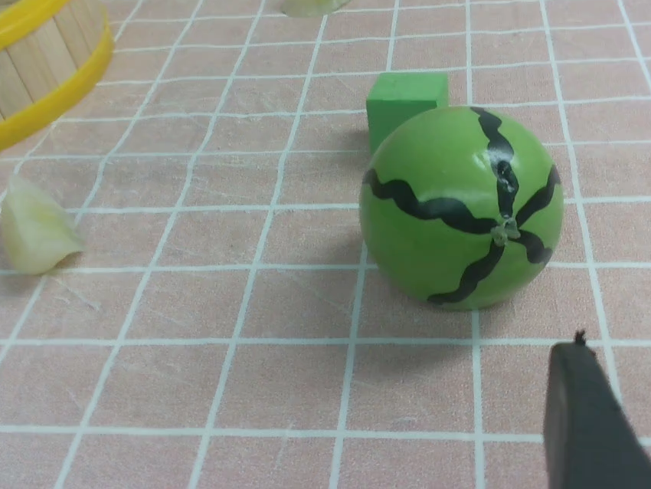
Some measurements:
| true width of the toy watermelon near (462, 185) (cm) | 7.4 |
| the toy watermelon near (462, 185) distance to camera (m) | 0.234 |
